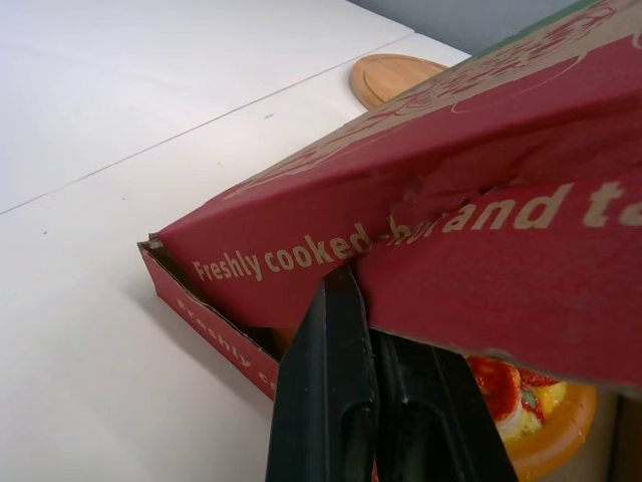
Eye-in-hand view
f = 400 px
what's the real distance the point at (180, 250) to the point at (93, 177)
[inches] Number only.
4.8
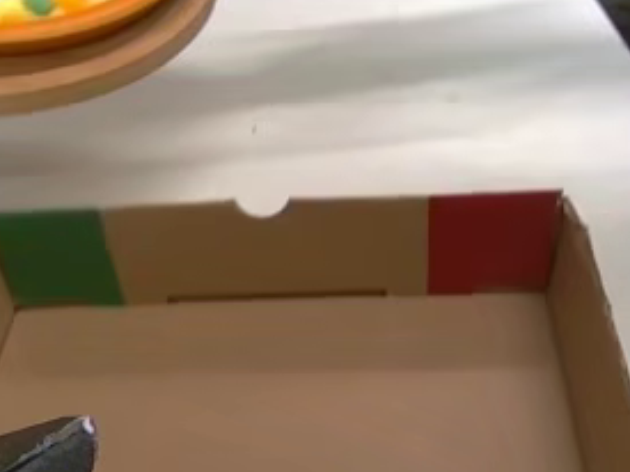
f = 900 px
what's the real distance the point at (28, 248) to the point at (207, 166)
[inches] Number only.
4.4
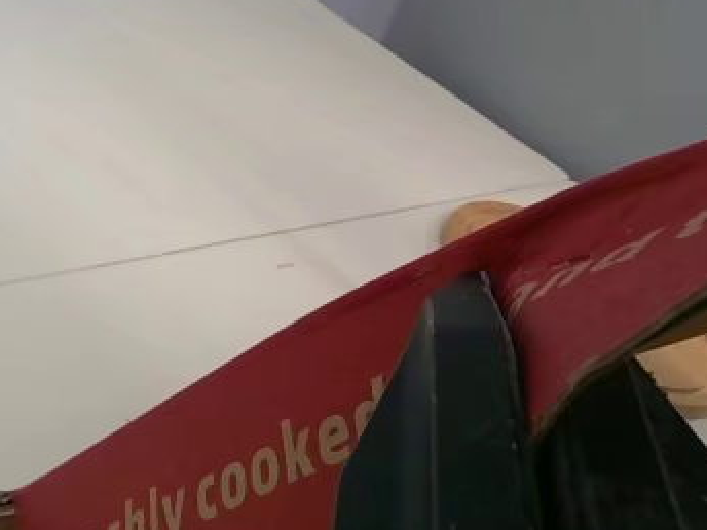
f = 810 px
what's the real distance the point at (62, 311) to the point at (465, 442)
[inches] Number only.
9.8
